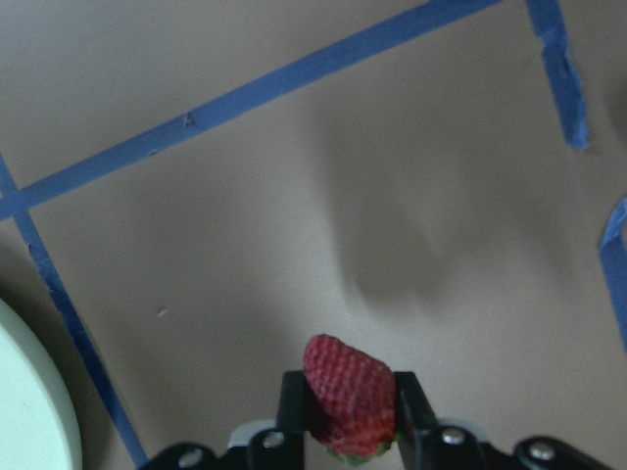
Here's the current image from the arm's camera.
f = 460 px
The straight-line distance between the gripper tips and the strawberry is 24 mm.
